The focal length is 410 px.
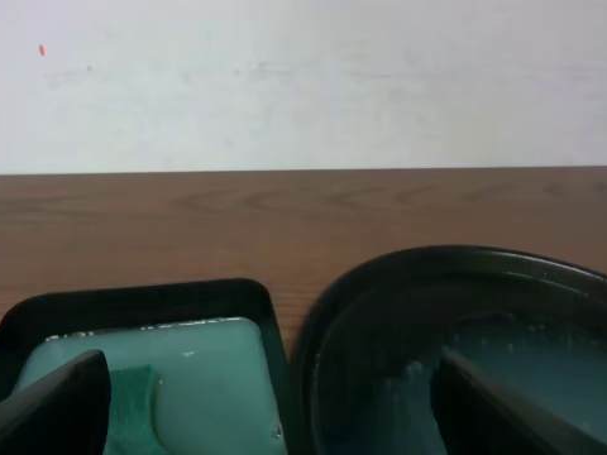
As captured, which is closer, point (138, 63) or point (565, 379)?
point (565, 379)

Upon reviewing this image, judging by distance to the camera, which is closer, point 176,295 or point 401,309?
point 176,295

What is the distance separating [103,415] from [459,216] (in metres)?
0.504

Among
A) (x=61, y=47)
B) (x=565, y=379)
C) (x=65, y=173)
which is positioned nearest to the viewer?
(x=565, y=379)

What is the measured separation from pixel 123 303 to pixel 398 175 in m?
0.453

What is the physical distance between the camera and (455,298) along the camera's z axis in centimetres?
38.8

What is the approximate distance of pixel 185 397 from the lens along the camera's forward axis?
0.270m

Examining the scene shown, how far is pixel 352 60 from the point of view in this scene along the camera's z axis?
55.0 cm

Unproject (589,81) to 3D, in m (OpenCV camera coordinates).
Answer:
(0.418, -0.214, 0.629)

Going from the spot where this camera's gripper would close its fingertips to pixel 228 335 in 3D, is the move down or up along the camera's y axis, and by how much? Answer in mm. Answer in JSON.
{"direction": "down", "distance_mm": 51}

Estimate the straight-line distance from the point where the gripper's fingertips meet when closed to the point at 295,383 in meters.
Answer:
0.192

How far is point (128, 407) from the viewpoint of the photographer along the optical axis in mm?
233

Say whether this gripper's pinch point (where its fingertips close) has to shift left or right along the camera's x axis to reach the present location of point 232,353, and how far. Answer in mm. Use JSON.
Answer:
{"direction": "left", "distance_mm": 46}

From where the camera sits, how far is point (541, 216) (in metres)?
0.545

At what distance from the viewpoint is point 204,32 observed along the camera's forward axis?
50.0 cm

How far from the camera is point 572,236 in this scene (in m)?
0.508

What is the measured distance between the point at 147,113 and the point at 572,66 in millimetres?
604

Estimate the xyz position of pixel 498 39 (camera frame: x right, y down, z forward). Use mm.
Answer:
(265, -256, 577)

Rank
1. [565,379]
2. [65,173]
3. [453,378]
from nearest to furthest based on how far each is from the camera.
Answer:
1. [453,378]
2. [565,379]
3. [65,173]

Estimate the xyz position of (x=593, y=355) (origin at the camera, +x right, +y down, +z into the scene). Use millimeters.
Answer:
(229, 102, 340)

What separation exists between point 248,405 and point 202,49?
42.8 centimetres

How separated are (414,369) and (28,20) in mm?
559

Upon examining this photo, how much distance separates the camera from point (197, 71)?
1.714 feet

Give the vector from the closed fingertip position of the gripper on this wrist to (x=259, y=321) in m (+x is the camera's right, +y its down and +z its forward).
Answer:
(-0.028, 0.043, 0.237)

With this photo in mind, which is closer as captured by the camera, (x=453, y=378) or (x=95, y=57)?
(x=453, y=378)

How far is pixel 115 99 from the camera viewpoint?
522 millimetres

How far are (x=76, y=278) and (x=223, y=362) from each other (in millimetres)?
179
